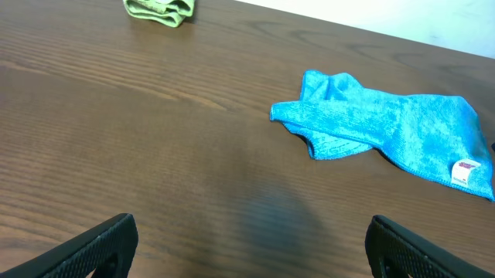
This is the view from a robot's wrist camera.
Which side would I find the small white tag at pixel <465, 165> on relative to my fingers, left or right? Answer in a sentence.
The small white tag at pixel <465, 165> lies to the gripper's right.
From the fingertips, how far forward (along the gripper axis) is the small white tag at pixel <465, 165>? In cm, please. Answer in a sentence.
For the fingertips to be even with the small white tag at pixel <465, 165>, the arm must advance 18.6cm.
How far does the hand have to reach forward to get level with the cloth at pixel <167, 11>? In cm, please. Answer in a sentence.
Ignoring sideways offset, the cloth at pixel <167, 11> is ahead of the fingertips along the approach axis by 38.7cm.
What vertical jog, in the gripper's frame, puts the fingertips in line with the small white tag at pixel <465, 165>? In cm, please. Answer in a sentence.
In the tool frame, the vertical correction needed to align with the small white tag at pixel <465, 165> is 8.9cm down.
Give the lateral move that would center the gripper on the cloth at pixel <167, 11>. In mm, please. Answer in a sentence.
To be in line with the cloth at pixel <167, 11>, the fingertips should slide 135mm left.
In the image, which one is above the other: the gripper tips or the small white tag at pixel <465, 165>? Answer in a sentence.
The small white tag at pixel <465, 165> appears above the gripper tips in the image.
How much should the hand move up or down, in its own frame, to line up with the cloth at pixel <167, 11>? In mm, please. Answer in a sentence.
The TCP, moving up or down in the gripper's frame to center on the cloth at pixel <167, 11>, needs to go 80mm up.
